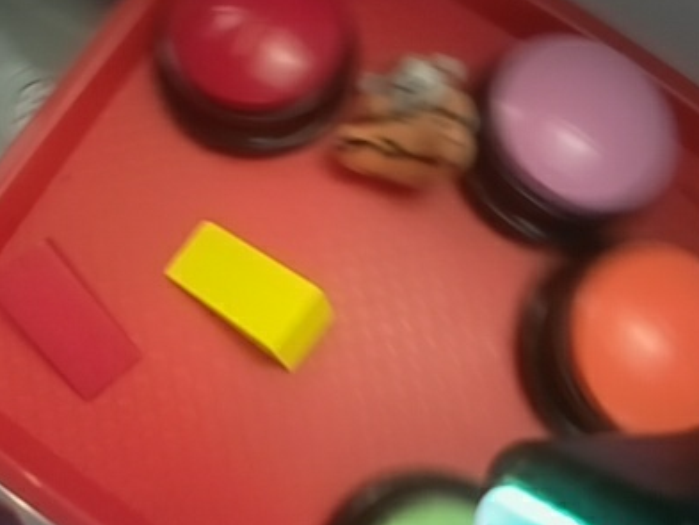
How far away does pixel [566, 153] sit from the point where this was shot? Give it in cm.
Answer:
Close to 23.9 cm.
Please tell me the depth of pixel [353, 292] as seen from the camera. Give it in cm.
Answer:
Its depth is about 24.5 cm.
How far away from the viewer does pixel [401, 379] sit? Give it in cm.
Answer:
I'd estimate 24.0 cm.
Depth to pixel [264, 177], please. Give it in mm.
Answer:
That's 252 mm.
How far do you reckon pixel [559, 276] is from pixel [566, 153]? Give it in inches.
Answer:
Approximately 1.9 in.
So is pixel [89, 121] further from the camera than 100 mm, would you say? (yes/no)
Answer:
yes
